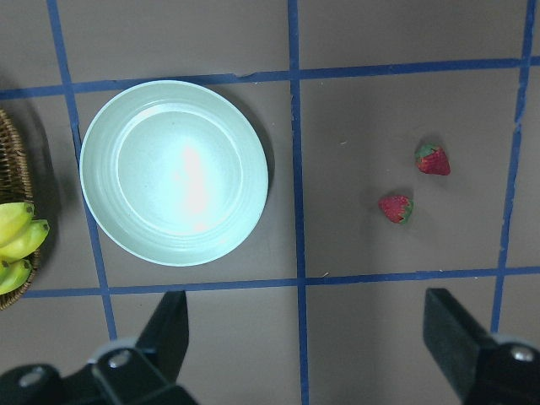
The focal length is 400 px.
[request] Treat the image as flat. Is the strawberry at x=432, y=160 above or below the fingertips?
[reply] above
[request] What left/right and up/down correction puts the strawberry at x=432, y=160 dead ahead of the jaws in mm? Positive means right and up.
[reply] 143, 28
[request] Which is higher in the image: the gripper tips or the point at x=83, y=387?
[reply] the gripper tips
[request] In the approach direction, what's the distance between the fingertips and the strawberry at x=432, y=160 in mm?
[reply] 262
